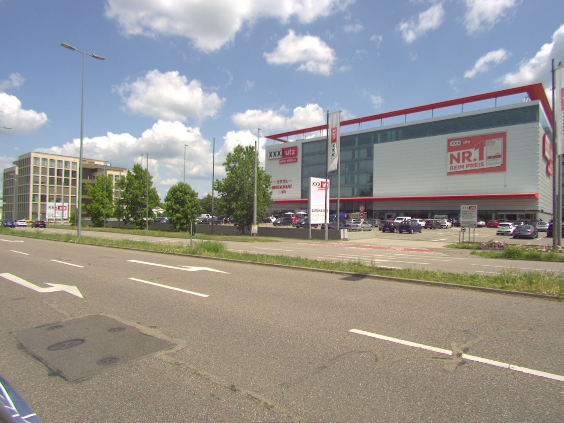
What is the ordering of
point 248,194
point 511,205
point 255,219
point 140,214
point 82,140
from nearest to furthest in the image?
point 82,140 → point 255,219 → point 248,194 → point 140,214 → point 511,205

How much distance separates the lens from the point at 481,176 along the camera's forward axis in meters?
76.0

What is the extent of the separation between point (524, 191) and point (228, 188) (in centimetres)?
6341

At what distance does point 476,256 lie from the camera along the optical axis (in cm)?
1898

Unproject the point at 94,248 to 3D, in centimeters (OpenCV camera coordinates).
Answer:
(-953, 184, 1777)

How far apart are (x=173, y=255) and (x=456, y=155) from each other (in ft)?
262

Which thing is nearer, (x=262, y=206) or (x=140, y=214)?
(x=262, y=206)

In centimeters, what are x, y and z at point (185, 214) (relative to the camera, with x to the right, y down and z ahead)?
(-1303, 43, 4715)

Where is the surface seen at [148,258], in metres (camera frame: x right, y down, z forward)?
(-4.89, 1.68, 12.77)

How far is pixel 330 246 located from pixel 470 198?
2514 inches

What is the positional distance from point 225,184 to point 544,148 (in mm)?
71426

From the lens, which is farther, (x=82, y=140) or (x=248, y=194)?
(x=248, y=194)

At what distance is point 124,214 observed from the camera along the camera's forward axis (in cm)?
5539

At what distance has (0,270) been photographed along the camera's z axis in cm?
1025

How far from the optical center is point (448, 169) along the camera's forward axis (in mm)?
80276

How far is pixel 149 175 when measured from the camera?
57.5 m

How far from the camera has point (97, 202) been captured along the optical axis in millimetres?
66666

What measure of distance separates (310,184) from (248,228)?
11.1 metres

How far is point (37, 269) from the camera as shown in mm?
10542

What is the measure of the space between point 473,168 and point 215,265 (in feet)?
263

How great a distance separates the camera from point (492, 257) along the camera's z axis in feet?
59.8

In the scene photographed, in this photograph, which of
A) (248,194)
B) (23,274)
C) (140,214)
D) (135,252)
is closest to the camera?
(23,274)

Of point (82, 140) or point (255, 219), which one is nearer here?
point (82, 140)
